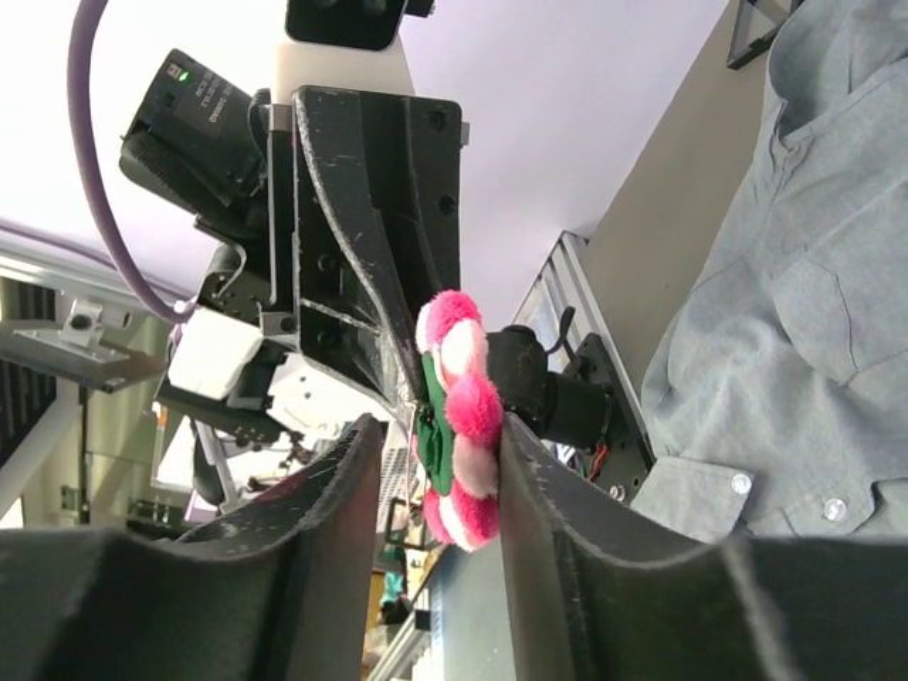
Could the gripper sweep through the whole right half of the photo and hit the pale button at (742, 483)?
yes
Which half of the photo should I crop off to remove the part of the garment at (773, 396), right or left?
right
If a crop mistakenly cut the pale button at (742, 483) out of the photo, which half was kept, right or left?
left
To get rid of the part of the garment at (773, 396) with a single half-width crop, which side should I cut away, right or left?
right
